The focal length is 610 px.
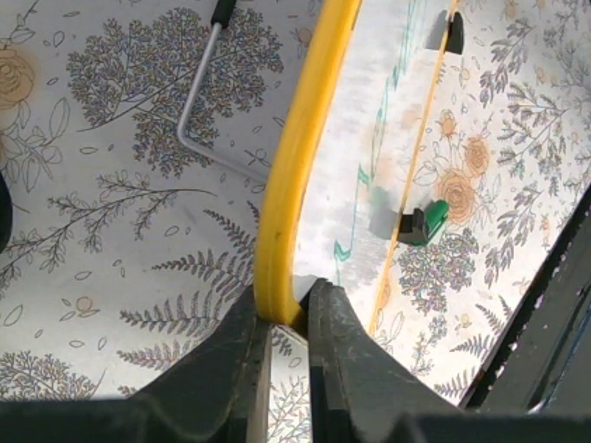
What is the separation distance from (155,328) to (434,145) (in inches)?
9.59

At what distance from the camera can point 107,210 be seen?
30.8 cm

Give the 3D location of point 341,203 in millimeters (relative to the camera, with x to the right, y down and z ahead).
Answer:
(12, -5, 160)

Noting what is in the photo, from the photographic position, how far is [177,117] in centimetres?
33.3

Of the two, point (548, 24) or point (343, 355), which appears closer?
point (343, 355)

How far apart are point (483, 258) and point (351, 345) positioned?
1.269 ft

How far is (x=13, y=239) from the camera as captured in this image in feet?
0.927

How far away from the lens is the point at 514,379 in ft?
1.544

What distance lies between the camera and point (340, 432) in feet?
0.219

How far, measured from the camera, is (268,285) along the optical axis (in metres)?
0.112

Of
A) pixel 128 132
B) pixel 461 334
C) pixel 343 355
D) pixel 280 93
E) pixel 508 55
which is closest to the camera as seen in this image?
pixel 343 355

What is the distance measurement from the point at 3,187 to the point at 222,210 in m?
0.116

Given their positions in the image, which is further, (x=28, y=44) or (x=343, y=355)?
(x=28, y=44)

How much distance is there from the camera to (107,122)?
1.021ft

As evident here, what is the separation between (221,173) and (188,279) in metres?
0.063

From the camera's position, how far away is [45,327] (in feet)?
0.943

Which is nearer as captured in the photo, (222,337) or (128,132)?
(222,337)

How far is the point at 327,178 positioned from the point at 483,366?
14.05 inches

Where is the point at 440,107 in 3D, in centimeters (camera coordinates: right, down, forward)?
(10.8, -8.5, 44.8)

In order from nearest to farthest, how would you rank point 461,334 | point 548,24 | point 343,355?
point 343,355
point 461,334
point 548,24

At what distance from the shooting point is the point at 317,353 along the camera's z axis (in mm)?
98

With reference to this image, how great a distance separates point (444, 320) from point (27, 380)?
278 millimetres

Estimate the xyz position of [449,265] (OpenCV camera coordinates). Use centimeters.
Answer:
(11.4, 3.3, 44.2)
